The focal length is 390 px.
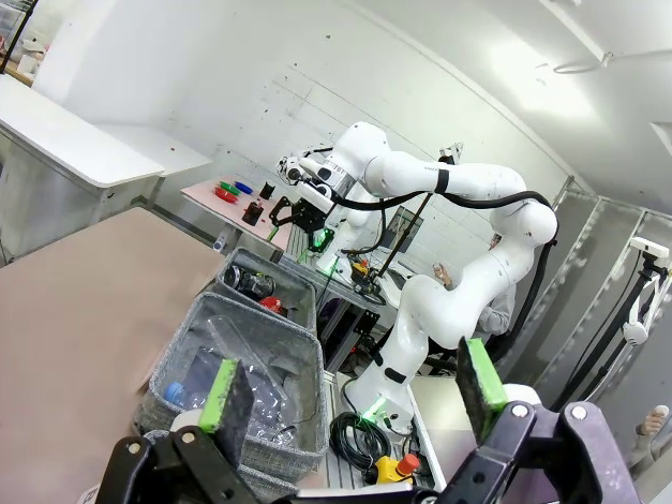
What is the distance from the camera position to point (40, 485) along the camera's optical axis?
0.245 metres

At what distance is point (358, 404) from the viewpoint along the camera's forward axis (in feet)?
3.146

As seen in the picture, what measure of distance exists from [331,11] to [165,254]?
340.2 centimetres

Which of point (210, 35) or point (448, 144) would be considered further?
point (448, 144)

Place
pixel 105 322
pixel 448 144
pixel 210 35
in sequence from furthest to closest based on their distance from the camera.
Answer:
pixel 448 144 > pixel 210 35 > pixel 105 322

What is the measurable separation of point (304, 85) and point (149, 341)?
3.433 m

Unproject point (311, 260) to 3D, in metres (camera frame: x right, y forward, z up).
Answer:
(-0.140, 2.207, -0.046)

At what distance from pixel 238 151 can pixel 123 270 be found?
125.01 inches

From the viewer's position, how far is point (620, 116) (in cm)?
221.2

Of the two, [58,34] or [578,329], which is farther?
[578,329]

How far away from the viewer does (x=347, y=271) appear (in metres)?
2.270

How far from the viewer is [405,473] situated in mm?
716

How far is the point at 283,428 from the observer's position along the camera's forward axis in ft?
1.754

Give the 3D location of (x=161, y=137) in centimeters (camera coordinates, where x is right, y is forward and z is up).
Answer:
(-133.2, 267.8, 87.3)

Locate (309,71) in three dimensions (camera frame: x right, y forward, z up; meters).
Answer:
(-0.259, 3.475, 1.743)

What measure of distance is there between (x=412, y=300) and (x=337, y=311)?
5.469 ft

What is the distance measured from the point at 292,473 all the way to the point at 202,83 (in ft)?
12.346

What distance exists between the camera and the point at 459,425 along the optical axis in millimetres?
1020

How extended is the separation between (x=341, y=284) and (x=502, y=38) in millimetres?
2230

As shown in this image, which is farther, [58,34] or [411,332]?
[58,34]

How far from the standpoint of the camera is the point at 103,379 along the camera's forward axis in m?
0.431

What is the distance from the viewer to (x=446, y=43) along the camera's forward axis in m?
3.121

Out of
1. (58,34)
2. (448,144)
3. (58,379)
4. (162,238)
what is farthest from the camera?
(448,144)
